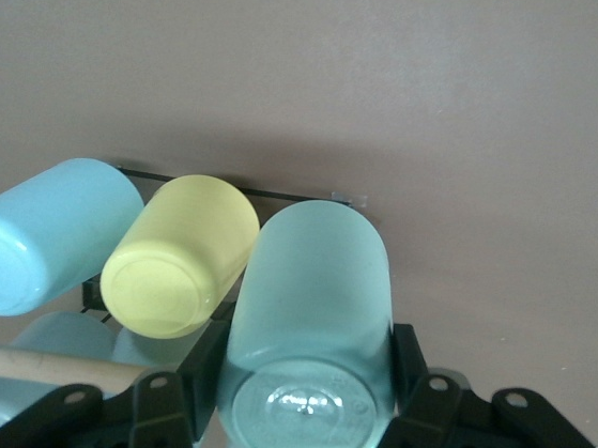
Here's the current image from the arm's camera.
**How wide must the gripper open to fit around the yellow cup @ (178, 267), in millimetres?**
62 mm

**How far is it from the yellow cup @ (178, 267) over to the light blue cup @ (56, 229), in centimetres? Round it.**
7 cm

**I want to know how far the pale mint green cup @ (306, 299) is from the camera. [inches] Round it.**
5 in

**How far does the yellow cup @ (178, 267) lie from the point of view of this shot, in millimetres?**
201 mm

